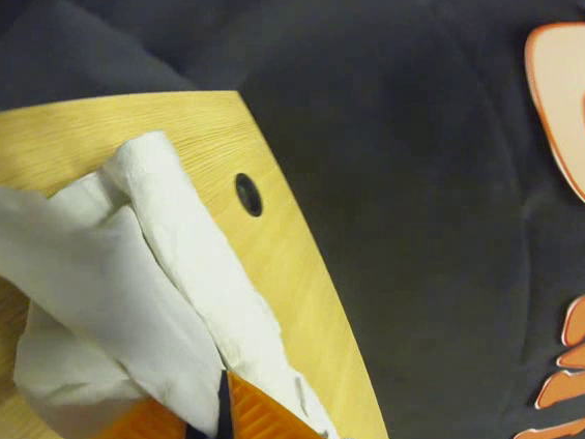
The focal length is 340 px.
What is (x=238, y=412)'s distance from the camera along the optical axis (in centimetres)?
9.7

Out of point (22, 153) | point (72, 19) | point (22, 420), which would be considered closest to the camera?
point (22, 420)

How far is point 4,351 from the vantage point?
89 mm

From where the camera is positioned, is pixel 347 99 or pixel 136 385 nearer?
pixel 136 385

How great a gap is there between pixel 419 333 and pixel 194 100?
0.460 m

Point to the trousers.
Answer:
(109, 272)

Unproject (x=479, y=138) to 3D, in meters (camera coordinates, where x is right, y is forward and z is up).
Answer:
(0.207, 0.308, 0.099)

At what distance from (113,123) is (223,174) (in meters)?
0.136

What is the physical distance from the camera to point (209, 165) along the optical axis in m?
0.301

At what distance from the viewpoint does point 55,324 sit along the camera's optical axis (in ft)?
0.322

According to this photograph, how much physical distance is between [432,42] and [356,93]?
11.1 centimetres

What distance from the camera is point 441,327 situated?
1.405 ft

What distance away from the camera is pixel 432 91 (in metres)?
0.302

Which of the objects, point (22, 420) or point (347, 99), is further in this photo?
point (347, 99)

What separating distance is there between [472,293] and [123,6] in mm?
575

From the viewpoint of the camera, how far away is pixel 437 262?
0.389 m

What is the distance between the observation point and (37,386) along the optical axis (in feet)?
0.269

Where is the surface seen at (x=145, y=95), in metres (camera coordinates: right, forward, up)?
(-0.119, 0.246, 0.124)
